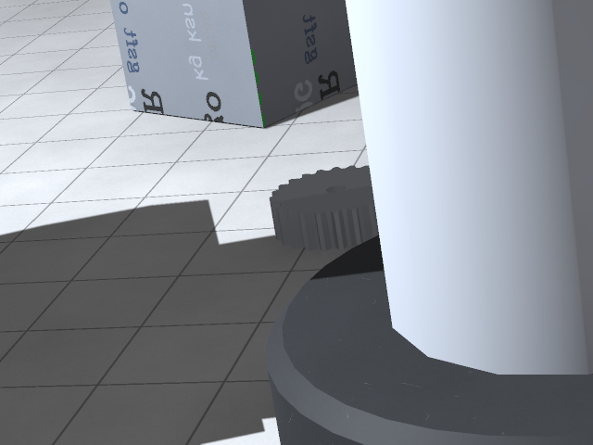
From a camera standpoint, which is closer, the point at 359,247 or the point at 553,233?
the point at 553,233

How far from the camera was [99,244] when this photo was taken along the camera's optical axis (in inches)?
19.86

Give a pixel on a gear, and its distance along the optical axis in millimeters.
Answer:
[325, 209], 469 millimeters

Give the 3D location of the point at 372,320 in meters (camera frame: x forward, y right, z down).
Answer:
(0.336, 0.016, 0.020)

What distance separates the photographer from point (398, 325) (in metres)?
0.328

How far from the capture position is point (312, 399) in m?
0.311

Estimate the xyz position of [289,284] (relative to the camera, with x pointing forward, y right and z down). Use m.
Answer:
(0.452, -0.002, 0.017)

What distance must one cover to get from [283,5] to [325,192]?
126 mm

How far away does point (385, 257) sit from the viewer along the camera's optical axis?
324 mm

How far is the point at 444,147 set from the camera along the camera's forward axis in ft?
0.965

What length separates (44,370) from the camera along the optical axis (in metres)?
0.423

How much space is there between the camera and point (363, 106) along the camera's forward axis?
31.3 centimetres

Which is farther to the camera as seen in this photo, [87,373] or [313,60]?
[313,60]

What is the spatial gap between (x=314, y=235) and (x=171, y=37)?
0.159 meters

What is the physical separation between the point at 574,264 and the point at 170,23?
334 mm

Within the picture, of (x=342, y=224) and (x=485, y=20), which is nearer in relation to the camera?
(x=485, y=20)

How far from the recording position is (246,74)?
584 mm

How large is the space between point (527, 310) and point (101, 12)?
1.786 ft
